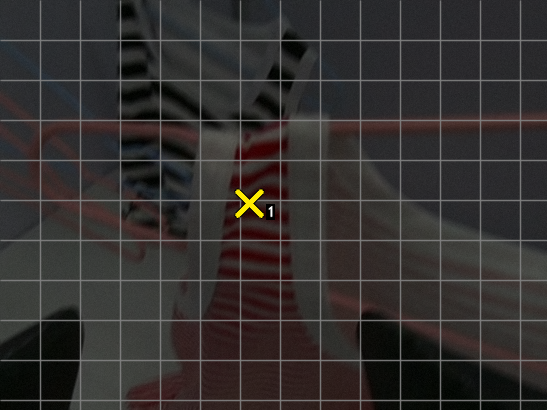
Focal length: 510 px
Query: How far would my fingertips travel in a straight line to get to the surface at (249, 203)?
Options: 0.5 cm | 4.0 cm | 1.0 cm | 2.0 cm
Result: 4.0 cm
